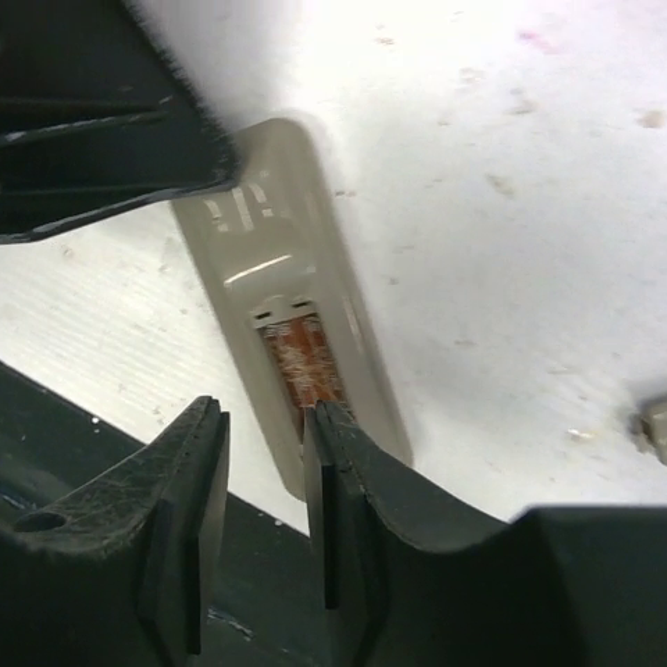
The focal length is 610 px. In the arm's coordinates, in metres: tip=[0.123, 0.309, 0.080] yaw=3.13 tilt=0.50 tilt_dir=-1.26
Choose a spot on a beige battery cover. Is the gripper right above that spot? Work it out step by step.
Beige battery cover: at (261, 236)
Spot straight below the gripper: (295, 324)
Gap right in the image ~ -0.011 m
Gap up in the image ~ 0.029 m
Image right, in the arm's axes = (cos(yaw), sin(yaw)) = (cos(3.13), sin(3.13)) = (-1.000, 0.012)
Image up, in the arm's axes = (-sin(yaw), cos(yaw)) = (-0.012, -1.000)
Move = gap right * image right + gap up * image up = -0.011 * (-1.000, 0.012) + 0.029 * (-0.012, -1.000) = (0.011, -0.029) m
Goal = tip + move = (0.123, 0.309) + (0.011, -0.029) = (0.134, 0.280) m
Length of the move = sqrt(0.011**2 + (-0.029)**2) = 0.031 m
Lined up (within 0.02 m)? 0.031 >= 0.02, so no
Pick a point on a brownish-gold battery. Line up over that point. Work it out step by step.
Brownish-gold battery: at (295, 336)
Spot straight below the gripper: (295, 324)
Gap right in the image ~ 0.000 m
Gap up in the image ~ -0.004 m
Image right, in the arm's axes = (cos(yaw), sin(yaw)) = (cos(3.13), sin(3.13)) = (-1.000, 0.012)
Image up, in the arm's axes = (-sin(yaw), cos(yaw)) = (-0.012, -1.000)
Move = gap right * image right + gap up * image up = 0.000 * (-1.000, 0.012) + (-0.004) * (-0.012, -1.000) = (0.000, 0.004) m
Goal = tip + move = (0.123, 0.309) + (0.000, 0.004) = (0.123, 0.313) m
Length of the move = sqrt(0.000**2 + 0.004**2) = 0.004 m
Lined up already (within 0.02 m)? 0.004 < 0.02, so yes
